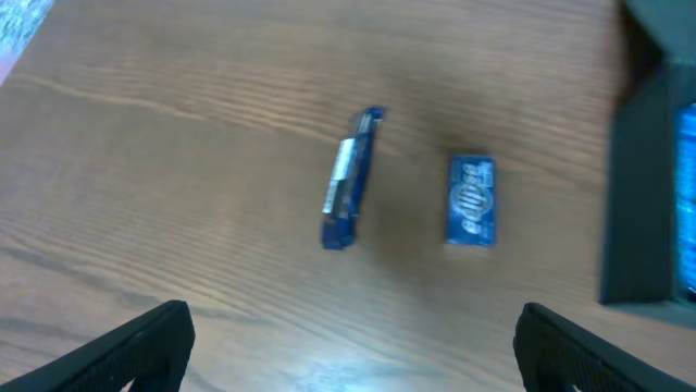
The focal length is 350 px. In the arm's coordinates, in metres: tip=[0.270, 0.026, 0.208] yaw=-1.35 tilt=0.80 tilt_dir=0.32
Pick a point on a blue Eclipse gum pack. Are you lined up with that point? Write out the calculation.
Blue Eclipse gum pack: at (472, 168)
Going straight down, the gripper lands at: (374, 321)
Error right in the image ≈ 0.090 m
Error up in the image ≈ 0.128 m
Image right, in the arm's axes = (cos(yaw), sin(yaw)) = (cos(-1.35), sin(-1.35)) = (0.219, -0.976)
Image up, in the arm's axes = (-sin(yaw), cos(yaw)) = (0.976, 0.219)
Move = error right × image right + error up × image up = 0.090 × (0.219, -0.976) + 0.128 × (0.976, 0.219) = (0.145, -0.060) m
Target = tip + move = (0.270, 0.026) + (0.145, -0.060) = (0.415, -0.034) m
Distance to move = √(0.145² + (-0.060)²) = 0.157 m
Lined up (within 0.02 m)? 0.157 ≥ 0.02, so no
